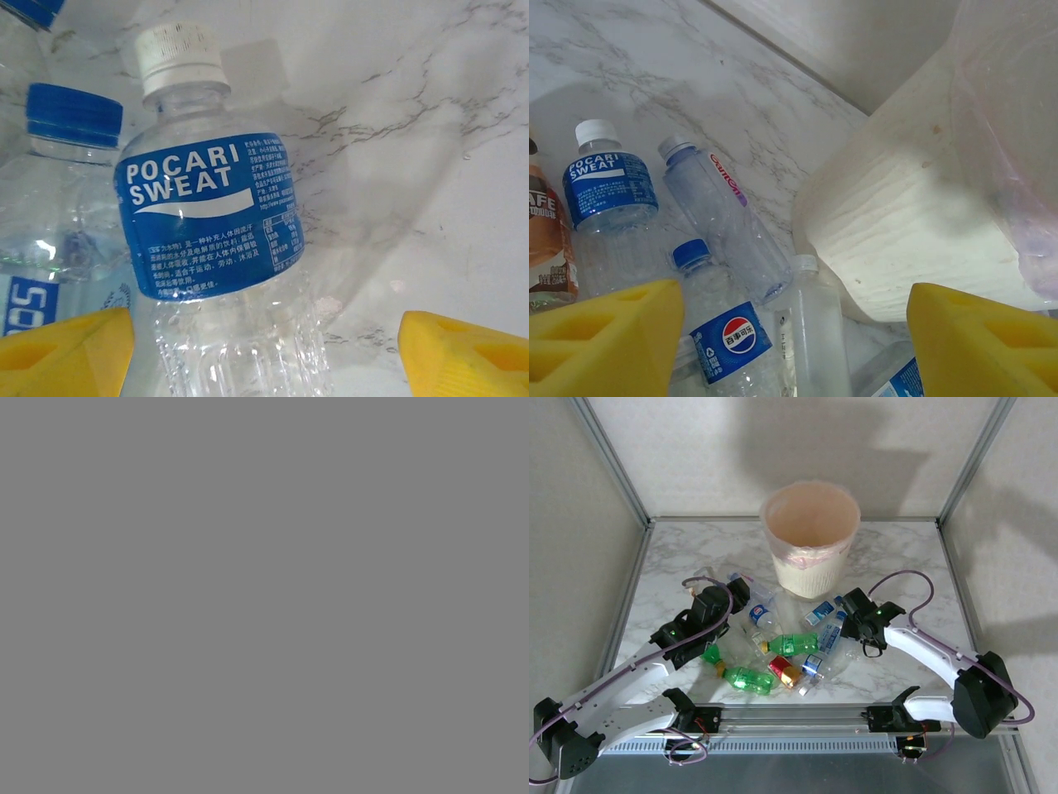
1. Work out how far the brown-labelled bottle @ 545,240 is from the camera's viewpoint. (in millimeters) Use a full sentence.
The brown-labelled bottle @ 545,240 is at a depth of 211mm.
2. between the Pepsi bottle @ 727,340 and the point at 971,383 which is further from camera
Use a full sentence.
Of the Pepsi bottle @ 727,340 and the point at 971,383, the one sitting further away is the Pepsi bottle @ 727,340.
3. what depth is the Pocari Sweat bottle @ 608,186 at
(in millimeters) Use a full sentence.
The depth of the Pocari Sweat bottle @ 608,186 is 241mm.
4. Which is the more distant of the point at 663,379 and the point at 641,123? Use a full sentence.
Ranking the point at 663,379 and the point at 641,123 by depth, the farther comes out as the point at 641,123.
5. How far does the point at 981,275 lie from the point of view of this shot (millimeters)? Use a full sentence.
Looking through the camera, the point at 981,275 is about 229mm away.
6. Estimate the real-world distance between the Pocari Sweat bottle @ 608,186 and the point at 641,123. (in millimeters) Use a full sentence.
The distance of the Pocari Sweat bottle @ 608,186 from the point at 641,123 is about 128mm.
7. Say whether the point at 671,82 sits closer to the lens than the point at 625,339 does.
No
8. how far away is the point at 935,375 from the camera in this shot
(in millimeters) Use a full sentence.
Looking through the camera, the point at 935,375 is about 78mm away.
